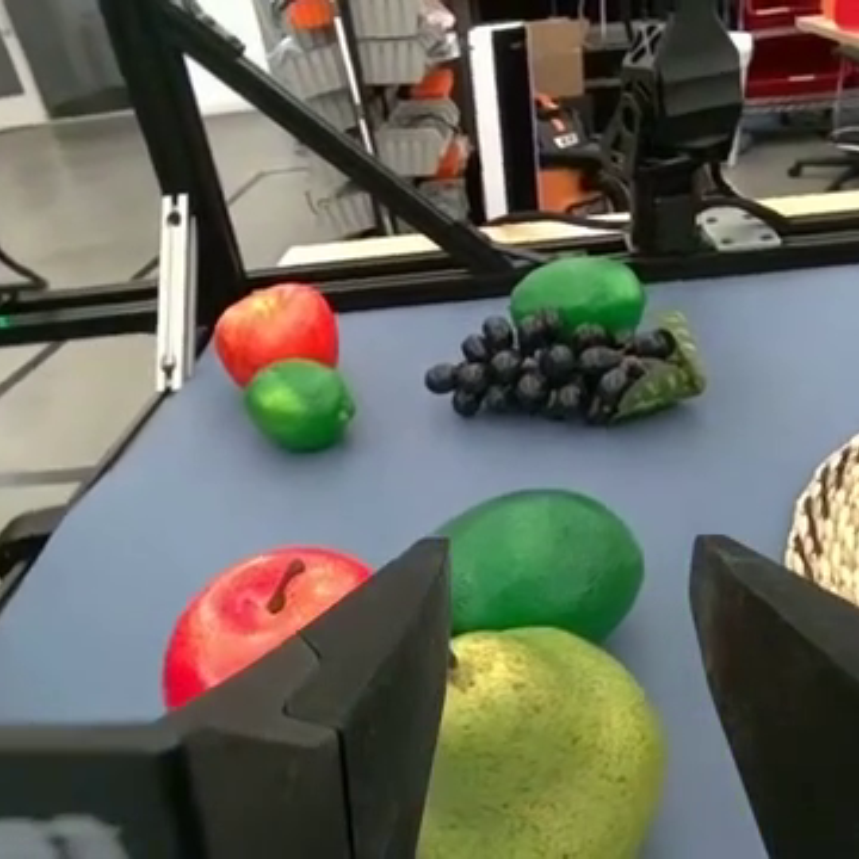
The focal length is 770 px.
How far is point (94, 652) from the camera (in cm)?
31.8
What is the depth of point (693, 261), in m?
0.58
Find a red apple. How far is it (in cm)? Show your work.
Location: (266, 597)
Endpoints: (165, 668), (333, 551)
Size in the image = √((333 - 165)² + (668 - 551)²) = 205 px
Physical size ≈ 6.1 cm
Distance from the camera = focal length × physical size / size in the image = 770 × 6.1 / 205 = 22.9 cm
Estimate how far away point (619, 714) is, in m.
0.20
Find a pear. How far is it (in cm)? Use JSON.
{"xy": [552, 743], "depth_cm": 18.3}
